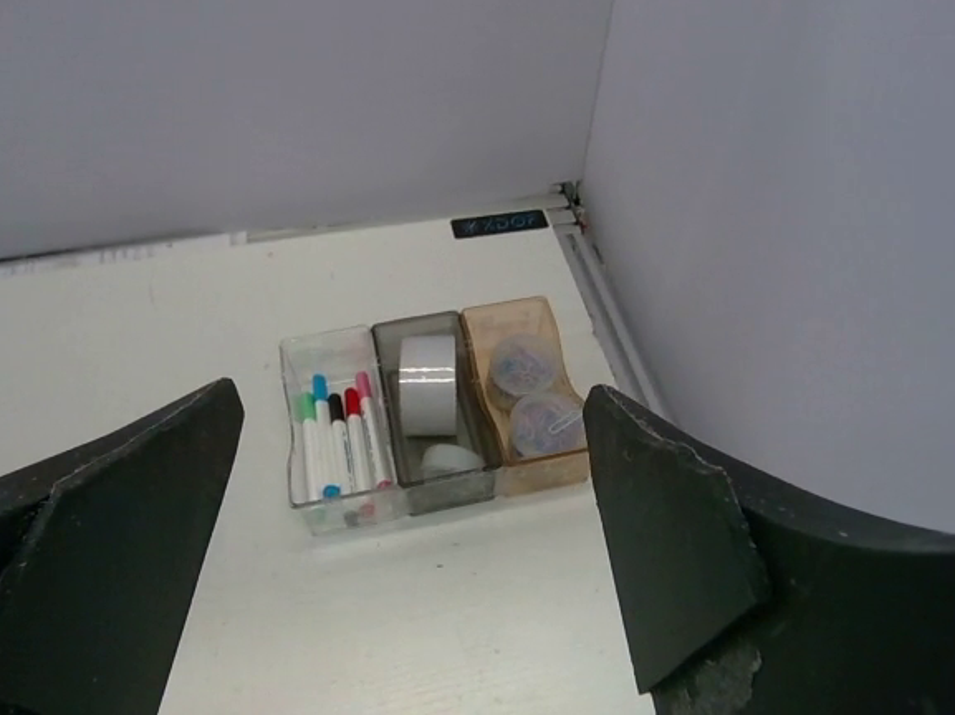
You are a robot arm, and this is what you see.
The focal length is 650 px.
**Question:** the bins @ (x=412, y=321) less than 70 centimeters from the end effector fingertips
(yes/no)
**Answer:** Yes.

